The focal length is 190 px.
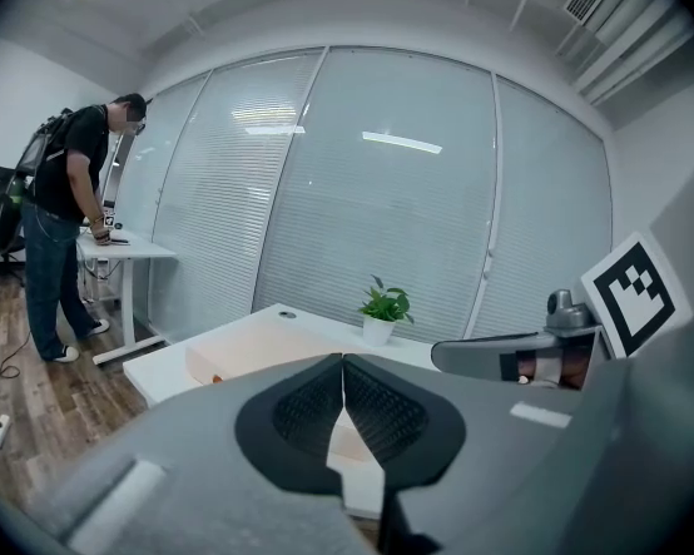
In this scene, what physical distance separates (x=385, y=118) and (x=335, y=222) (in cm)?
62.3

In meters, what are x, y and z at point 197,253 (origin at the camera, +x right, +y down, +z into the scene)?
(-0.951, -0.138, 1.005)

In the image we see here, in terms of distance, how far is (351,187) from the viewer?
0.84m

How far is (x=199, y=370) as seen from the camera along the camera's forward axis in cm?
25.3

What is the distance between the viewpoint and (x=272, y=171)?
2.900ft

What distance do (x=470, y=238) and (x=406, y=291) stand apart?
0.39 metres

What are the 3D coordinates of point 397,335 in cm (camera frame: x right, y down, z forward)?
(23.9, 27.4, 86.7)

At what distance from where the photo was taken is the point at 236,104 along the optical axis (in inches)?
34.77

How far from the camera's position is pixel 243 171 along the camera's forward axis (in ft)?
2.99

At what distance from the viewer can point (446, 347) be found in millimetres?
144

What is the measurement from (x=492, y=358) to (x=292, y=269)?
89.0 centimetres

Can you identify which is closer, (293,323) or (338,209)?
(293,323)

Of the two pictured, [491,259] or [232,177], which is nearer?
[491,259]

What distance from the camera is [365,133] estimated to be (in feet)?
2.63

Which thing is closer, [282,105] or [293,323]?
[293,323]

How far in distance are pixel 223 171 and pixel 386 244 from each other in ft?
3.51

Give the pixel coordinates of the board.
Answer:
(256, 350)

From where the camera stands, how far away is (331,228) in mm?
868
